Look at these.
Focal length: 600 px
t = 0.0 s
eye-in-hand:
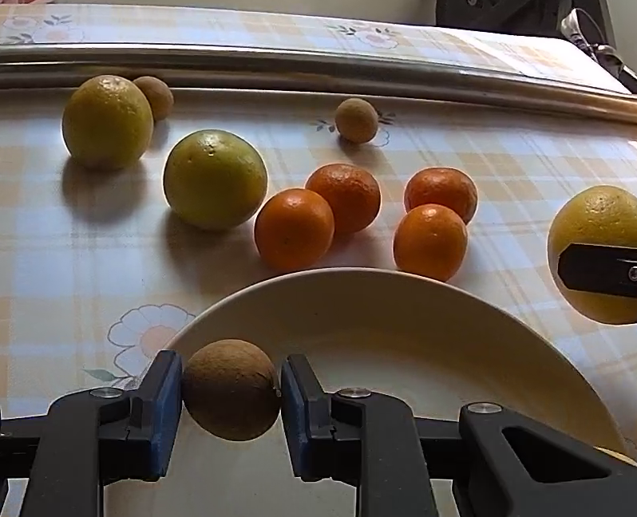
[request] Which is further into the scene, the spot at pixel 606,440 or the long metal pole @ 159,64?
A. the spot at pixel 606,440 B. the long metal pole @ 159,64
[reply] B
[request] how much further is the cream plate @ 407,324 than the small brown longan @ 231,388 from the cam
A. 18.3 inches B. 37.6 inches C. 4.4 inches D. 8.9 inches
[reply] C
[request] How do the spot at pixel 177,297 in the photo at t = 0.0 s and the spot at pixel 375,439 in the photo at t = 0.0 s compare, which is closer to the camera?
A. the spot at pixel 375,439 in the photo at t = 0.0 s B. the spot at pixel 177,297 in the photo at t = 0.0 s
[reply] A
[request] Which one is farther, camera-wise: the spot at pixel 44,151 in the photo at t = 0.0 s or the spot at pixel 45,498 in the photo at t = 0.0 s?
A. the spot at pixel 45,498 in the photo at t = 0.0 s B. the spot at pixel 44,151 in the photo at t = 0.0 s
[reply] B
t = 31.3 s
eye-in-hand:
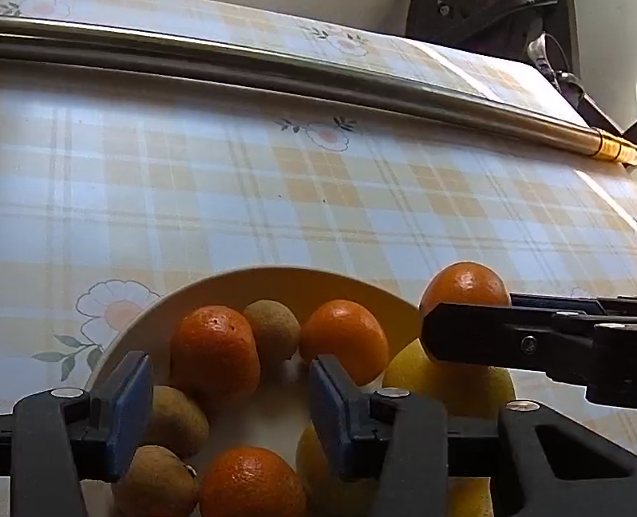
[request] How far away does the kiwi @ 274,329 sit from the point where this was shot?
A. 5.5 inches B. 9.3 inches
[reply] B
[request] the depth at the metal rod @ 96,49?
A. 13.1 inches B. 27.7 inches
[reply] A
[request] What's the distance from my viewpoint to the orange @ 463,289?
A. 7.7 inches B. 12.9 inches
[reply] A
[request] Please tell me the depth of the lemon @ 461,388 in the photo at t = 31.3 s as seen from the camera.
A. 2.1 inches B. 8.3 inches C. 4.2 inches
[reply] B
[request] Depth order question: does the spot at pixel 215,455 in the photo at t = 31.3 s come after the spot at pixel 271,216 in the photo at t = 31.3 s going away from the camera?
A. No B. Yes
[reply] A
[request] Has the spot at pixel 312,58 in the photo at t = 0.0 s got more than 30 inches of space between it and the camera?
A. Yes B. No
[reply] B
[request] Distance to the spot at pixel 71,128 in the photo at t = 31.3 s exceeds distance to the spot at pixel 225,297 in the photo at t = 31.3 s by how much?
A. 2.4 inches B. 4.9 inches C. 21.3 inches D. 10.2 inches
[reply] A
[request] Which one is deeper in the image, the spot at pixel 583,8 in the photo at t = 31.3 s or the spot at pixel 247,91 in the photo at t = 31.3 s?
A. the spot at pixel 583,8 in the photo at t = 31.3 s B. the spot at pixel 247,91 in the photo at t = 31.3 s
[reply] A
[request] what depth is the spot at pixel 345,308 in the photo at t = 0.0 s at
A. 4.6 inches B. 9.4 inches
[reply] B
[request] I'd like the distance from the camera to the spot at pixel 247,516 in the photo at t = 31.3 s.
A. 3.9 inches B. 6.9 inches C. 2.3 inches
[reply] B
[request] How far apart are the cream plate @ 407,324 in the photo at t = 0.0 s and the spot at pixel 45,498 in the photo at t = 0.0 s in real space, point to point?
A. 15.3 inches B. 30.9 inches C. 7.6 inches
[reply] C
